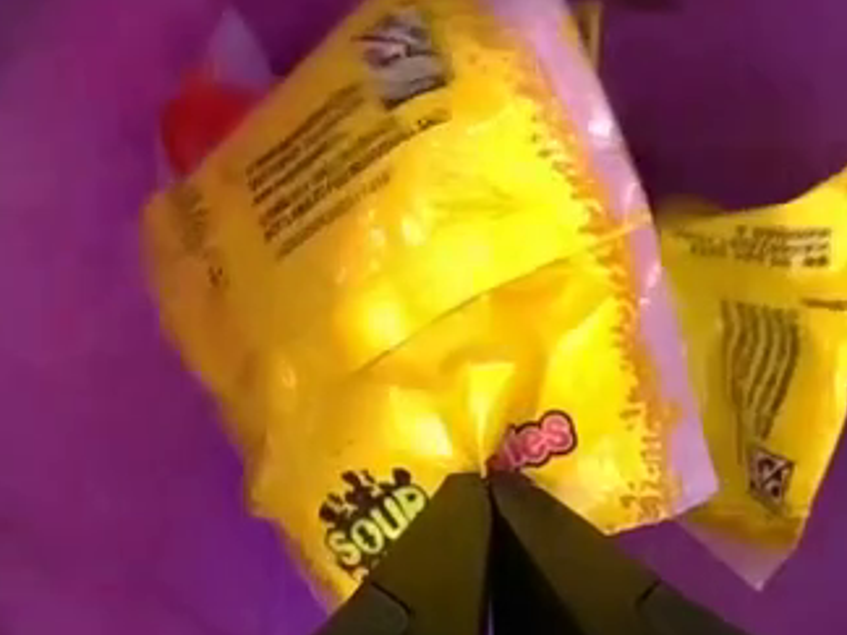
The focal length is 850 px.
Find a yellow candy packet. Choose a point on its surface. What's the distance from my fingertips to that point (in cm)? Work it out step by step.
Where the fingertips would meet: at (494, 516), depth ≈ 11.0 cm
Yellow candy packet: at (401, 244), depth ≈ 11.0 cm
Forward = object depth - fingertip depth = 11.0 - 11.0 = 0.0 cm
Right of the fingertips ≈ -1.2 cm
Down from the fingertips ≈ -3.5 cm
Total distance = sqrt(forward^2 + right^2 + down^2) = sqrt(0.0^2 + (-1.2)^2 + (-3.5)^2) = 3.7 cm
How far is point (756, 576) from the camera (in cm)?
14.2
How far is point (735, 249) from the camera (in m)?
0.132
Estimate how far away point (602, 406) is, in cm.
11.0
